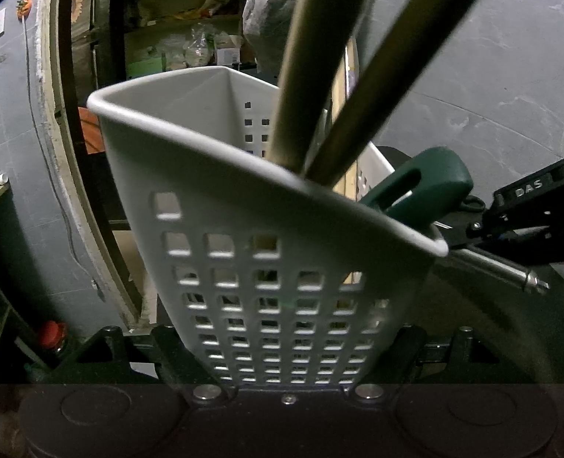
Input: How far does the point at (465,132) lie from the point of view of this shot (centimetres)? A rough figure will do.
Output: about 40 centimetres
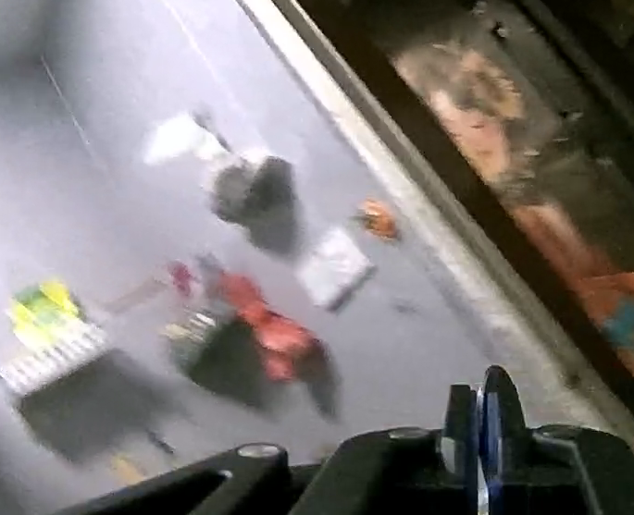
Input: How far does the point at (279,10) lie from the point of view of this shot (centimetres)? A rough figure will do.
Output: about 110 centimetres
